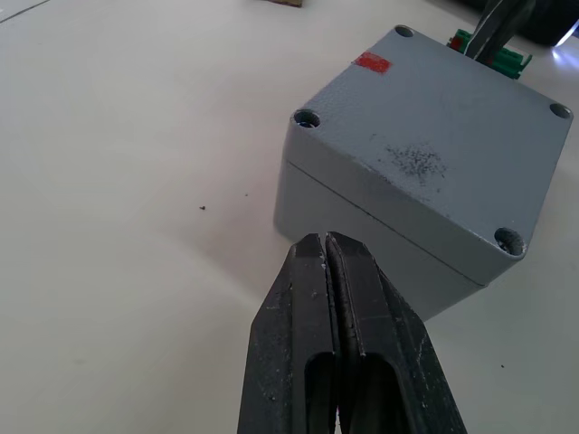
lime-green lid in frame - No.
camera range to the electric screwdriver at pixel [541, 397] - Not visible.
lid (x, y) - [433, 154]
